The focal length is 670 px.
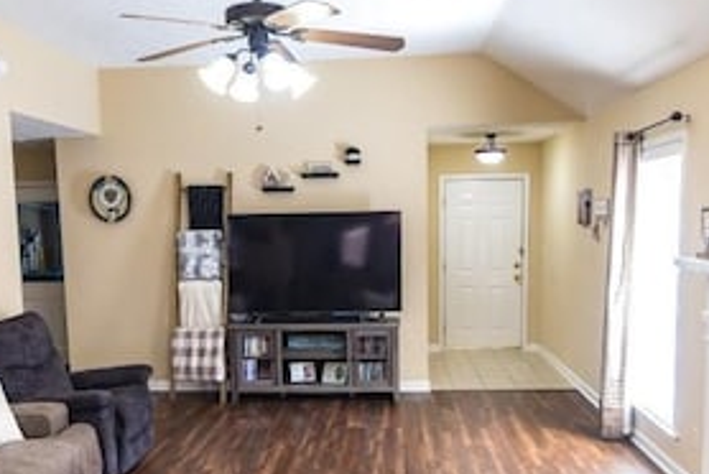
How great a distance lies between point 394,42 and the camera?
10.0ft

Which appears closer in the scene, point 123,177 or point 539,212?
point 123,177

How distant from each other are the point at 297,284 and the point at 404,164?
136cm

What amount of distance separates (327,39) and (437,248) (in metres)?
5.14

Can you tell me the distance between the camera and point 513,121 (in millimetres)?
5810

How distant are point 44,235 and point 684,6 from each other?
5.68 meters

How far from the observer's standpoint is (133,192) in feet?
19.3

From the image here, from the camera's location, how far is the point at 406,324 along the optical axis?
228 inches

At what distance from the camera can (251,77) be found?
119 inches

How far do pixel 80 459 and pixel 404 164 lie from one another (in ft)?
11.7

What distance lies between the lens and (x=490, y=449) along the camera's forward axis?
4389 mm

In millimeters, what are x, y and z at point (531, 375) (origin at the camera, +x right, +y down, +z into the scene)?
(1710, 1380, 6489)

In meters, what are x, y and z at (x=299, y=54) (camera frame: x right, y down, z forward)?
(-0.46, -1.45, 5.60)

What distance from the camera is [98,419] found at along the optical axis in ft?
11.9

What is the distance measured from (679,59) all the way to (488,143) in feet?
10.7

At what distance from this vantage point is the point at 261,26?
2.74 metres

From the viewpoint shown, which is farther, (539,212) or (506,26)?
(539,212)

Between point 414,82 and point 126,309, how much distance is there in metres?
3.19

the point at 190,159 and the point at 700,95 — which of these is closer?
the point at 700,95

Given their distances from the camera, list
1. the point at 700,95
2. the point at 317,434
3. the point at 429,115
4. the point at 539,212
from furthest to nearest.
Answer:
1. the point at 539,212
2. the point at 429,115
3. the point at 317,434
4. the point at 700,95

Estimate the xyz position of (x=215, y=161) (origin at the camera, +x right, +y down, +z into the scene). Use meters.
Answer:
(-1.21, -0.62, 5.84)

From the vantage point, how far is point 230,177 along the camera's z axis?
581 cm

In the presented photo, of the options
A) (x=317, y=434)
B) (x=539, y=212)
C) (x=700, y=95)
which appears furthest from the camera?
(x=539, y=212)
